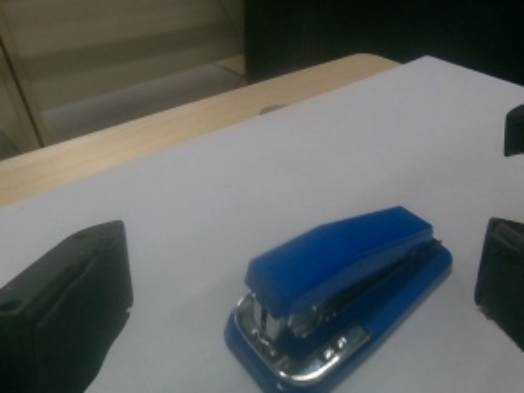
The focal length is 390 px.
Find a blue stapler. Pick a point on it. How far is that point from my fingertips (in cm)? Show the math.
Where the fingertips would meet: at (297, 237), depth ~ 11.4 cm
Blue stapler: at (338, 283), depth ~ 16.0 cm
Forward = object depth - fingertip depth = 16.0 - 11.4 = 4.6 cm
Right of the fingertips ~ 2.1 cm
Down from the fingertips ~ 2.2 cm
Distance = sqrt(forward**2 + right**2 + down**2) = sqrt(4.6**2 + 2.1**2 + 2.2**2) = 5.5 cm
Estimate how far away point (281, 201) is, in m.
0.27
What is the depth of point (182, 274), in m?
0.22
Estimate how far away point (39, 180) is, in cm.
31.8
